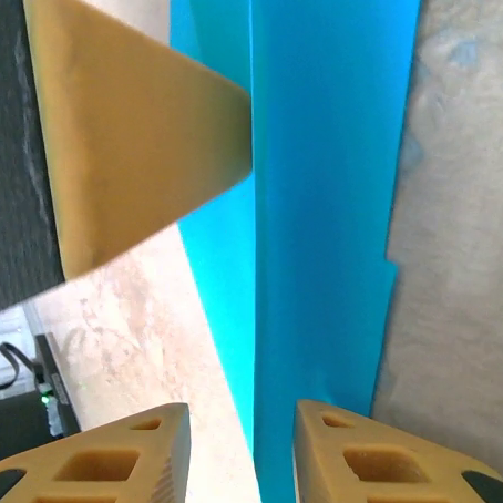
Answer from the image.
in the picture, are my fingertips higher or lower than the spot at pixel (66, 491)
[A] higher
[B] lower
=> [A]
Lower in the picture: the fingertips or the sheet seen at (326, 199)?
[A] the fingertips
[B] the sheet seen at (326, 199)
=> [A]
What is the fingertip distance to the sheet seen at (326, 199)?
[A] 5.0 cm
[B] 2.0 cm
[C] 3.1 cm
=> [A]
